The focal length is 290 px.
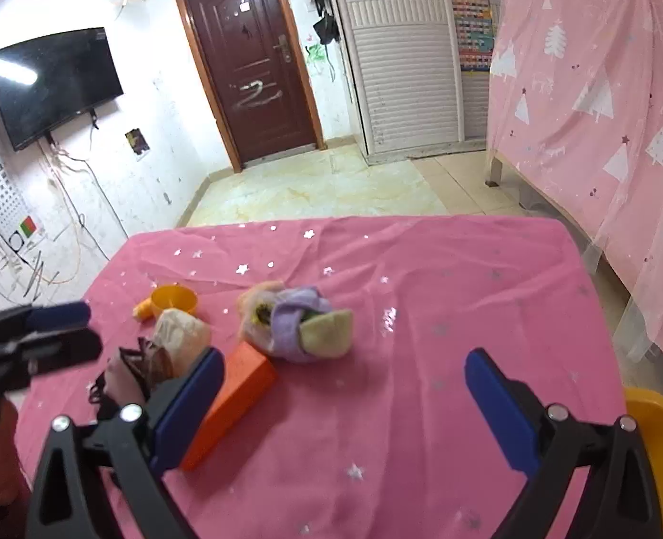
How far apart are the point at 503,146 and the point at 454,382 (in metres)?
1.613

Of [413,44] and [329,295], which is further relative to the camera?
[413,44]

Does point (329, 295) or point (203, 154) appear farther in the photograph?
point (203, 154)

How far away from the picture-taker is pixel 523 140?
111.1 cm

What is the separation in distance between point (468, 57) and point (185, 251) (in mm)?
2230

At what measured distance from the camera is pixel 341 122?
2.408 m

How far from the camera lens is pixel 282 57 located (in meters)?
2.001

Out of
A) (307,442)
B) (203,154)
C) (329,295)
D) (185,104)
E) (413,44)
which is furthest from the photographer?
(203,154)

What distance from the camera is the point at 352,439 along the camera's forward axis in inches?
5.44

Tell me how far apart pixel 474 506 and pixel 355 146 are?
8.627 ft

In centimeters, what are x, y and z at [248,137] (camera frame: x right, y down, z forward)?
(-78.7, -122.8, 246.9)

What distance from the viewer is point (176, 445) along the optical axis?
0.219ft

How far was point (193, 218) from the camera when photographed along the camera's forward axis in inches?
84.82

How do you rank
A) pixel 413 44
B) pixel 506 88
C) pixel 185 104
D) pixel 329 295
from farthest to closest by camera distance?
pixel 185 104, pixel 413 44, pixel 506 88, pixel 329 295

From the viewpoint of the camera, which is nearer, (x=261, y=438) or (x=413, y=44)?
(x=261, y=438)

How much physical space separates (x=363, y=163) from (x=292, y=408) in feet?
7.164

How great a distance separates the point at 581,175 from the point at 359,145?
1.718 m

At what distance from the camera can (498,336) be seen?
16.0 cm

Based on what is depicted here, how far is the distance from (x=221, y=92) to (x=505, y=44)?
2.257 m

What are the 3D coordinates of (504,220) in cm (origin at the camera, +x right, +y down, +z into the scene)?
(15.8, -4.5, 23.3)

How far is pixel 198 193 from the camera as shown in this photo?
7.857ft

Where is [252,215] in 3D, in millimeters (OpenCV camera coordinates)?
(-536, -365, 1926)

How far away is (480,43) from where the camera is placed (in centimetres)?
143.5
